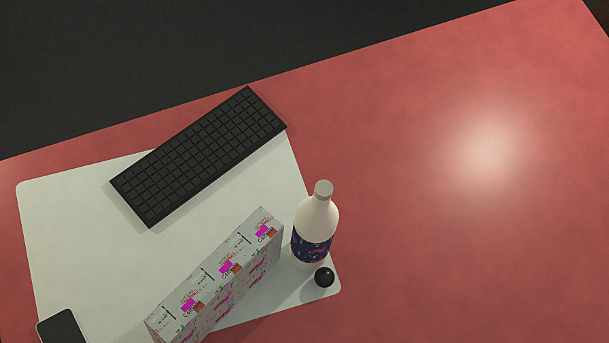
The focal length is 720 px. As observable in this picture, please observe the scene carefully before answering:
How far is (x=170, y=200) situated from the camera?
1419 mm

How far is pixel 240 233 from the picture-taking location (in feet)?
4.007

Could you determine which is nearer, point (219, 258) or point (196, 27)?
point (219, 258)

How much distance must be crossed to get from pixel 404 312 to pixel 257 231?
1.152 feet

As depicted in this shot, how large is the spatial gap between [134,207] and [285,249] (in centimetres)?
30.6

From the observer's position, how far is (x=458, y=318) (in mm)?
1376

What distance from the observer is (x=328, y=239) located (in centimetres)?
126.7

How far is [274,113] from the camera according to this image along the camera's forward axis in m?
1.524

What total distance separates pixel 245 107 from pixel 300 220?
385mm

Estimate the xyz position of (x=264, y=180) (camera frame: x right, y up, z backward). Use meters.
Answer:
(-0.082, -0.017, -1.470)

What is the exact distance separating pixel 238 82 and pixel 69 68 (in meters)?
0.578

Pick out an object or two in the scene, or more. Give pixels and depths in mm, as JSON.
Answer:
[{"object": "ball", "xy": [324, 277], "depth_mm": 1349}, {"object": "keyboard", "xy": [197, 156], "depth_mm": 1463}, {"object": "bottle", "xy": [314, 227], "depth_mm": 1215}]

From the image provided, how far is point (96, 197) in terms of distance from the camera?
1.425 meters

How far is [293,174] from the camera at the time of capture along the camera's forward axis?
4.857 feet

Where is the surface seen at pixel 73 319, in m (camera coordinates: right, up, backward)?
(-0.423, -0.270, -1.309)

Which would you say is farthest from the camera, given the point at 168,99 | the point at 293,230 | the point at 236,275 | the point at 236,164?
the point at 168,99

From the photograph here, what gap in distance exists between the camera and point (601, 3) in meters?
2.170

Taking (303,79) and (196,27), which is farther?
(196,27)
